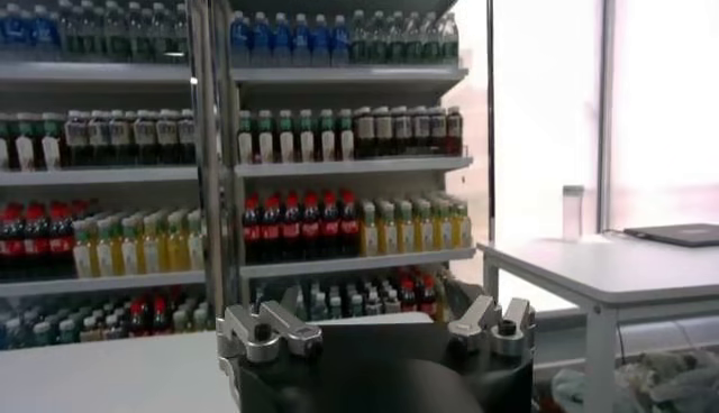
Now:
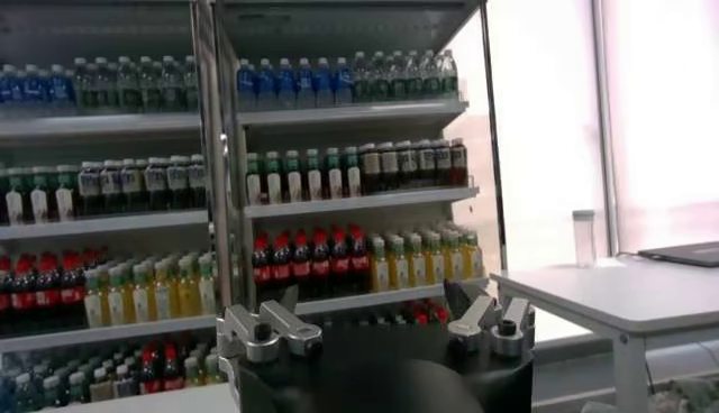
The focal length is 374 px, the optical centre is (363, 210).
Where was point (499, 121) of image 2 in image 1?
[497, 92]
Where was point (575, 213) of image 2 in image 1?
[566, 188]
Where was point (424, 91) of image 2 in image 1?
[423, 56]
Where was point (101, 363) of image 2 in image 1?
[91, 312]
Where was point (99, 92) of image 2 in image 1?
[85, 38]
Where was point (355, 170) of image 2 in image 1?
[349, 133]
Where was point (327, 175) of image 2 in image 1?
[320, 137]
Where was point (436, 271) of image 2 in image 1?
[424, 238]
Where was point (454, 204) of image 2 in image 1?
[447, 174]
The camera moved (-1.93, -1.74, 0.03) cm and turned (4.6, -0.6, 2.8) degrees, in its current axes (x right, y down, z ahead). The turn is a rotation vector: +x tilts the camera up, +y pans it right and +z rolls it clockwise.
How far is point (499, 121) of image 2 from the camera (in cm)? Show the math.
In image 1: (497, 92)
Lens distortion: small
With the camera's turn undone = (497, 92) rotated by (-4.6, 0.6, -2.8) degrees = (493, 118)
Disparity in x = 493 - 499 = -6 px, too small to triangulate
Depth ~ 200.1 cm
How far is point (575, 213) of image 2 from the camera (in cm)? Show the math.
In image 1: (566, 188)
Lens distortion: small
With the camera's turn undone = (566, 188) rotated by (-4.6, 0.6, -2.8) degrees = (570, 208)
Disparity in x = 570 - 575 = -5 px, too small to triangulate
Depth ~ 121.7 cm
